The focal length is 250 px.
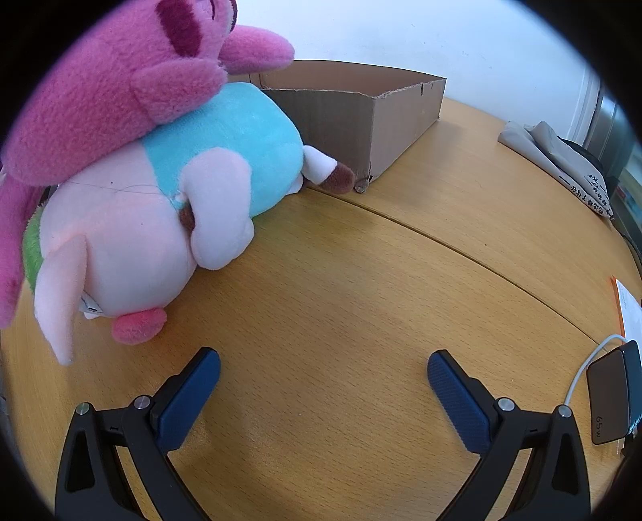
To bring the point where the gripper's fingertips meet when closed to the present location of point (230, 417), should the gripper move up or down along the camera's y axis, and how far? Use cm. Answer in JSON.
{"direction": "down", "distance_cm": 2.9}

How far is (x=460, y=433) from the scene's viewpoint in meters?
0.067

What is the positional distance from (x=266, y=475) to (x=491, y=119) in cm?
84.2

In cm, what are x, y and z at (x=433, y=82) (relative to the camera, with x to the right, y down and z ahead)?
(15.1, -26.3, 22.9)

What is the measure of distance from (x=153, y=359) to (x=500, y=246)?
25.5 centimetres

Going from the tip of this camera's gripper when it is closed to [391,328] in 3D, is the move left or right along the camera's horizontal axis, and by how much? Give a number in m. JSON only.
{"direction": "right", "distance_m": 0.035}

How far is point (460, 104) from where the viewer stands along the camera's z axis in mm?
526

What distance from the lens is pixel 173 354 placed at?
4.48 inches

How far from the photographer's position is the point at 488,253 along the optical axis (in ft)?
0.508

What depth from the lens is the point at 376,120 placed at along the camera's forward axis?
14.6 cm

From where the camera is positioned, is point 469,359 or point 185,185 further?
point 469,359

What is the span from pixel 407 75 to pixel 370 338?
46.0cm

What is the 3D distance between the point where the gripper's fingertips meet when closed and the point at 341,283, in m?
0.037

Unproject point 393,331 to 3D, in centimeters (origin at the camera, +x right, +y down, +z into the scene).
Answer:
(3.7, 2.8, 12.3)

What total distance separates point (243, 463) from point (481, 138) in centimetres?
53.4

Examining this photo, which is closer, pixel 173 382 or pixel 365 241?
pixel 173 382

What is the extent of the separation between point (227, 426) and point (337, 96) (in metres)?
0.203

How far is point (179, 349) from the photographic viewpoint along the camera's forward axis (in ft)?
0.381

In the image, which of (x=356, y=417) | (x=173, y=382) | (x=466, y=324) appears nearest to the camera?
(x=173, y=382)

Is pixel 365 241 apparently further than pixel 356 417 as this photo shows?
Yes

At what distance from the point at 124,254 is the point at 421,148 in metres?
0.317

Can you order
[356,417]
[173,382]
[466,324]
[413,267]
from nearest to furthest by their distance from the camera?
[173,382]
[356,417]
[466,324]
[413,267]

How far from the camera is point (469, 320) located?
4.90 inches

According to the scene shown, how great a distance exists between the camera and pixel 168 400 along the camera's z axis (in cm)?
6.4

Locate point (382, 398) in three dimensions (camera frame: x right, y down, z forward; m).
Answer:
(0.028, 0.056, 0.103)

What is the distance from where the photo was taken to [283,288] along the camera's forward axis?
0.140 metres

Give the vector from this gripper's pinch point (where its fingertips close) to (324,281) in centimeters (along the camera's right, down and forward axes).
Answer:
(0.1, -3.4, 1.3)
